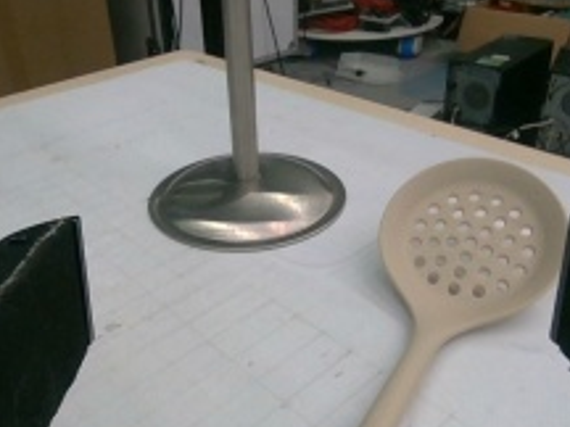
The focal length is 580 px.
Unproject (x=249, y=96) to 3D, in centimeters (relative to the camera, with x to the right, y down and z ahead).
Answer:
(-2.4, -8.0, 39.3)

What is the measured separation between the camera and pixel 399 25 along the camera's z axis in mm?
2991

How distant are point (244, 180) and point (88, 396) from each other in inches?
7.93

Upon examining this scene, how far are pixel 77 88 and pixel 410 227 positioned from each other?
1.722ft

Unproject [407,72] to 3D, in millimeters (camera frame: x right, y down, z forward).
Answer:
(580, -669, 2759)

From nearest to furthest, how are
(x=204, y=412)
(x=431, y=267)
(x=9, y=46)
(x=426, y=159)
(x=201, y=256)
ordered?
(x=204, y=412) → (x=431, y=267) → (x=201, y=256) → (x=426, y=159) → (x=9, y=46)

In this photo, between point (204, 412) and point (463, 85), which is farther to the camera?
point (463, 85)

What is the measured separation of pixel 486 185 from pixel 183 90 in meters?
0.41

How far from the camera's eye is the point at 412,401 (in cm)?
26.3

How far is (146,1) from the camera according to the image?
2289 millimetres

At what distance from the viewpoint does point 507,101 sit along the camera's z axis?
1.72 meters

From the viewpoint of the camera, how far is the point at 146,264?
1.195ft

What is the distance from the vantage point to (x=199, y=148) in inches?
20.32

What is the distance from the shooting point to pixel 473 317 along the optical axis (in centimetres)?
30.3

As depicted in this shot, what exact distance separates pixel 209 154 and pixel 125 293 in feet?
0.66

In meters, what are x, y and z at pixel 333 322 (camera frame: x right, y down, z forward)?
(0.026, 0.060, 0.313)

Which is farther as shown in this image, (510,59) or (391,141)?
(510,59)

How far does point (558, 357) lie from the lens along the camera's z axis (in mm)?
288

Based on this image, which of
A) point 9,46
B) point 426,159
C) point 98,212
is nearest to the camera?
point 98,212

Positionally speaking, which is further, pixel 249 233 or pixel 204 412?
pixel 249 233

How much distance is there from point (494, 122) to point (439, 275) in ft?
4.95

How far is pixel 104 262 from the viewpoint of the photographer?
367mm

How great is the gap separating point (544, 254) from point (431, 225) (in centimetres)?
6.1
